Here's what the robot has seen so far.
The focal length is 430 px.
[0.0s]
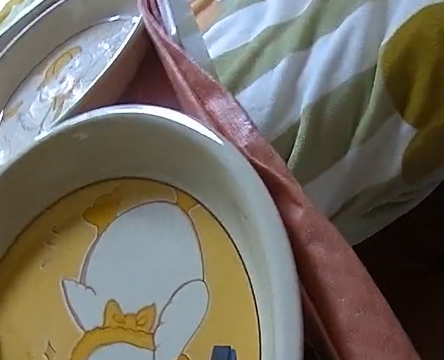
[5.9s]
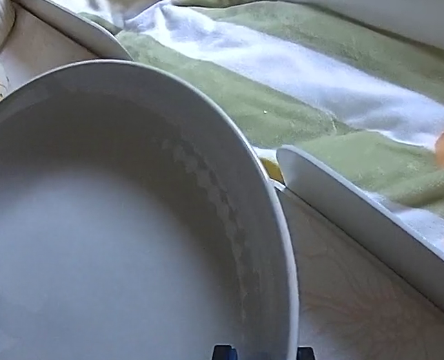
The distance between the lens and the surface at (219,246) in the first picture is 15.7 cm.
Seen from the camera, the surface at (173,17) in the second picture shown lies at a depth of 57.6 cm.
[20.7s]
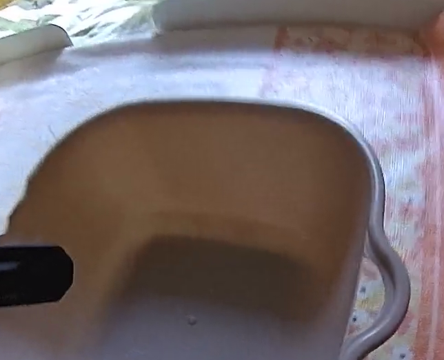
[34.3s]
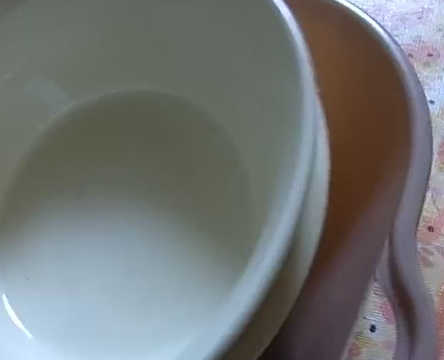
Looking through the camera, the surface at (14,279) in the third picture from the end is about 15.0 cm away.
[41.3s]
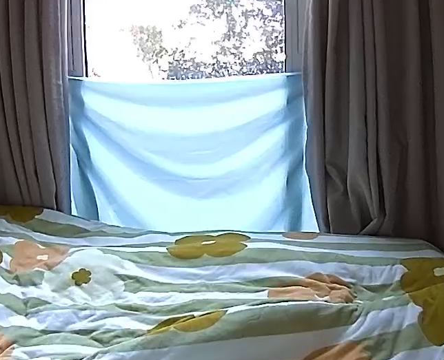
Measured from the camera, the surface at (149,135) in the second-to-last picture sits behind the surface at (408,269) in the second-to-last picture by 3.4 cm.
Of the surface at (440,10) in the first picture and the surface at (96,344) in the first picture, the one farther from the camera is the surface at (440,10) in the first picture.
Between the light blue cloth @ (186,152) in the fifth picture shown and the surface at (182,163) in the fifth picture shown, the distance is 5.4 cm.
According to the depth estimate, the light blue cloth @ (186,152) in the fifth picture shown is 194.3 cm from the camera.
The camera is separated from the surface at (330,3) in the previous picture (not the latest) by 9.6 cm.
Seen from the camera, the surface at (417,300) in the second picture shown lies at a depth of 14.8 cm.
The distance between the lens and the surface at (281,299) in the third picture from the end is 19.4 cm.
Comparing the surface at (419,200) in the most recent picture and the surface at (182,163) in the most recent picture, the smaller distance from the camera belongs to the surface at (419,200) in the most recent picture.
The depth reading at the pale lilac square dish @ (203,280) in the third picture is 21.1 cm.
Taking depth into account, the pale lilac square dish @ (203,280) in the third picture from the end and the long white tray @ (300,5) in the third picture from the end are 25.2 cm apart.
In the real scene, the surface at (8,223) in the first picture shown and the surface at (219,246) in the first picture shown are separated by 12.2 cm, point to point.
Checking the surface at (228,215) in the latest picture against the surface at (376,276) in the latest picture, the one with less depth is the surface at (376,276) in the latest picture.
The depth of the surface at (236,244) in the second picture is 13.8 cm.
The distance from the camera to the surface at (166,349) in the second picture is 13.2 cm.
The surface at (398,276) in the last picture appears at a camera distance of 123.1 cm.
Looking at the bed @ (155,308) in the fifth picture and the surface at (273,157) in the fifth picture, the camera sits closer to the bed @ (155,308) in the fifth picture.
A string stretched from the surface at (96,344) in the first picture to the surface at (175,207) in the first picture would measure 7.0 cm.
